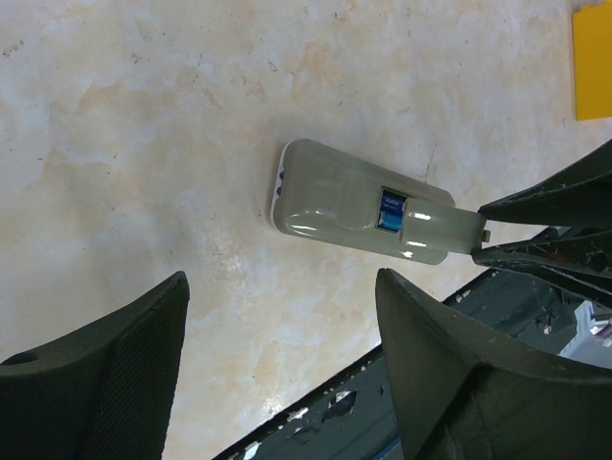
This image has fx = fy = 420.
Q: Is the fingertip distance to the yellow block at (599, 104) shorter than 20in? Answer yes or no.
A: yes
